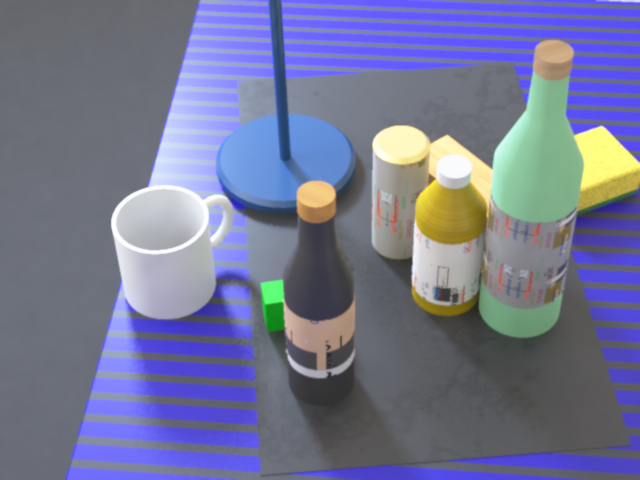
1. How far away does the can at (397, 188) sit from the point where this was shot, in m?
1.19
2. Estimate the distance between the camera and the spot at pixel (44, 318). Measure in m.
2.10
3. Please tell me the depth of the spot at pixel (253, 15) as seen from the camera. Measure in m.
1.55
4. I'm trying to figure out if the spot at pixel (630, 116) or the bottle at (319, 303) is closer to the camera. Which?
bottle at (319, 303)
